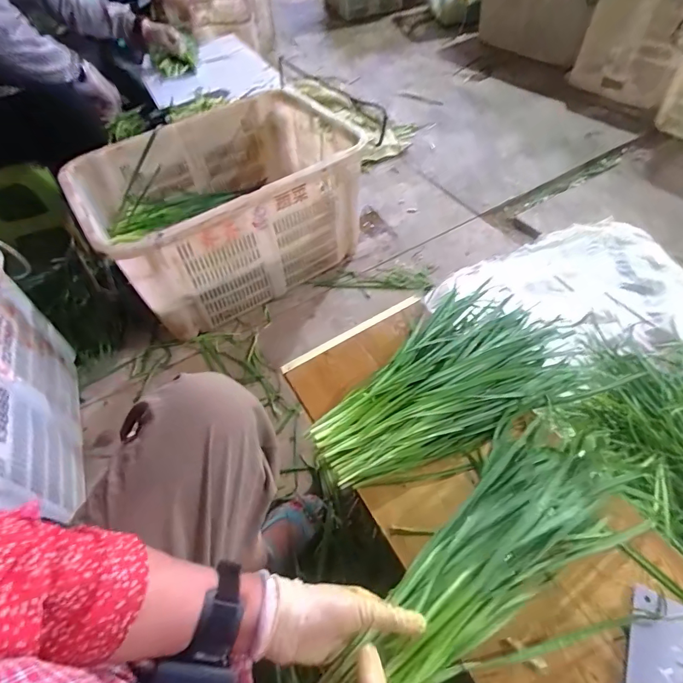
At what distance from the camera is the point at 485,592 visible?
0.438 meters

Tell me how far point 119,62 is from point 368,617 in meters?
1.793

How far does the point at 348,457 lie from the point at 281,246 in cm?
65.3

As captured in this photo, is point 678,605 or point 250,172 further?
point 250,172

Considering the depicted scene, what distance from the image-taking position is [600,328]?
1064 millimetres

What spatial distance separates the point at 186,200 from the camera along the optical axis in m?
1.256

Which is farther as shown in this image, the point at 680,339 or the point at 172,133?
the point at 172,133

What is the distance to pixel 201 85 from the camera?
58.02 inches

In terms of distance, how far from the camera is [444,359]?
68.6 centimetres

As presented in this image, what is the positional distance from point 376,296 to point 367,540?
26.26 inches

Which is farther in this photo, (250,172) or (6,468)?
(250,172)

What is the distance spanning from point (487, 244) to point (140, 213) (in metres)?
1.046

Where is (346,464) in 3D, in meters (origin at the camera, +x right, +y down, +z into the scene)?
(0.007, 0.177, 0.599)

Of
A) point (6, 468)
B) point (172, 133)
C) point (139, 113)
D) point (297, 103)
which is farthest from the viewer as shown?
point (139, 113)

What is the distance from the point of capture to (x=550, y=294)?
3.785 feet

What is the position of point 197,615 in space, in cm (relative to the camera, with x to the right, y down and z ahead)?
(-12.4, 23.7, 36.0)

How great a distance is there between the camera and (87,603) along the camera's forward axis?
1.046 ft

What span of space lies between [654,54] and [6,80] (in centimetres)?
227.0

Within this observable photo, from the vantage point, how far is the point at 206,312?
1.072 meters

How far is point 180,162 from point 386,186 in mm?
732

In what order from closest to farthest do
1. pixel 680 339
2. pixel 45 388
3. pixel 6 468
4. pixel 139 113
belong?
pixel 6 468 < pixel 45 388 < pixel 680 339 < pixel 139 113

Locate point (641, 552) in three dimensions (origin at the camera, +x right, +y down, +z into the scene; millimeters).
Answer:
(381, 269, 529)

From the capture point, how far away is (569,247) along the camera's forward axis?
1222mm
